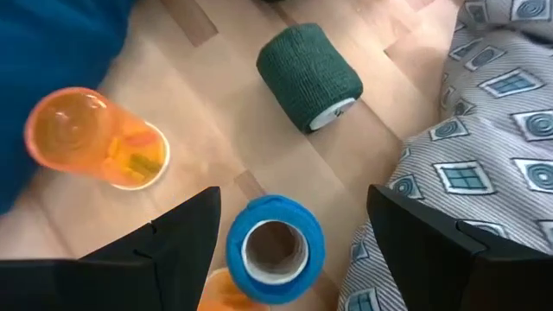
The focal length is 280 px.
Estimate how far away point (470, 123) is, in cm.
13.9
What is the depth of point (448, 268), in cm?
6.6
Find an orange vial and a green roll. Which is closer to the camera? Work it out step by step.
Orange vial: pixel (96, 139), depth ≈ 13.6 cm
Green roll: pixel (308, 76), depth ≈ 15.6 cm
Comparison: 13.6 < 15.6
Closer: orange vial
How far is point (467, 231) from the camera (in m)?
0.068
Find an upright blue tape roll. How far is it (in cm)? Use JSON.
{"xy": [275, 249], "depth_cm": 17.7}
